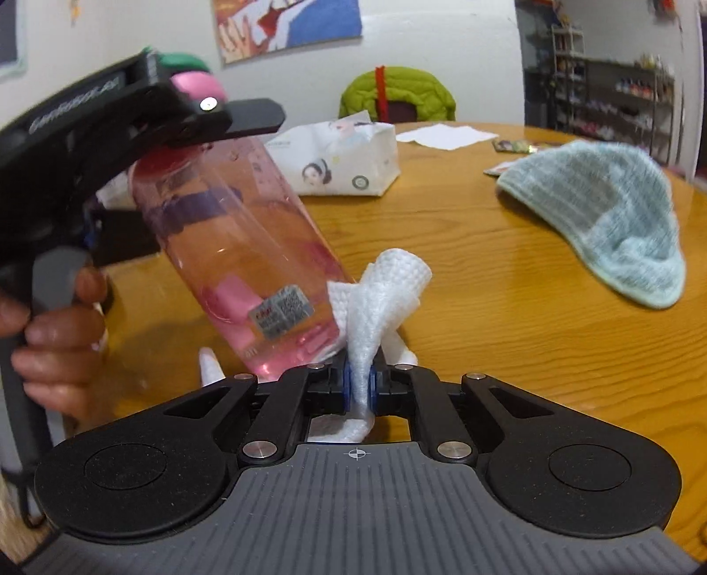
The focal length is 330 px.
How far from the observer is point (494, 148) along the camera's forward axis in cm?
49.8

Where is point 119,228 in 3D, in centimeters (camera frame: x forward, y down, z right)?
(14.9, -2.8, -13.7)

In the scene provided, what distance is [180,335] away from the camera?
22.0cm

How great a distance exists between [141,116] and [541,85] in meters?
4.069

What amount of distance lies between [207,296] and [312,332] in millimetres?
52

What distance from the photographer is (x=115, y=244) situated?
15.0 centimetres

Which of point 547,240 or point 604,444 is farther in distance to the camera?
point 547,240

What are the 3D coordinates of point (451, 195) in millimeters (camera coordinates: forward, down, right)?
(350, -92, 100)

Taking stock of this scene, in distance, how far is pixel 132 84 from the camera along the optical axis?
0.234 ft

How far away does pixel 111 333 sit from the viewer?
0.757 feet

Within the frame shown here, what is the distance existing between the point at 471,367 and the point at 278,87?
164.3 cm

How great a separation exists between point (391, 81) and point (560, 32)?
2.791 meters

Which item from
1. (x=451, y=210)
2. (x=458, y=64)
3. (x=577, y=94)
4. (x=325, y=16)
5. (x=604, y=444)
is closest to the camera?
(x=604, y=444)

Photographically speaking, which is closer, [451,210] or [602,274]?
[602,274]

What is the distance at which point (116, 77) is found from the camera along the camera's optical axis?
0.226 ft

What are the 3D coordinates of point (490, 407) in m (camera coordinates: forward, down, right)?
(0.071, 0.031, 0.031)

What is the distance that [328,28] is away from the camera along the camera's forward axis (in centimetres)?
123.6

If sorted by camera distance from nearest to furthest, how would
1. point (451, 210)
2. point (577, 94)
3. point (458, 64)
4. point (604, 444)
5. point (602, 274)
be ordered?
point (604, 444) < point (602, 274) < point (451, 210) < point (458, 64) < point (577, 94)

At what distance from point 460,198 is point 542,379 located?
0.787 ft

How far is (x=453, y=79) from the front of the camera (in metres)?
1.411

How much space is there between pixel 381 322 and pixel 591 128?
3.491 meters

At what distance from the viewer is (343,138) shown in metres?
0.351

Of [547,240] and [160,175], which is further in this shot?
[547,240]
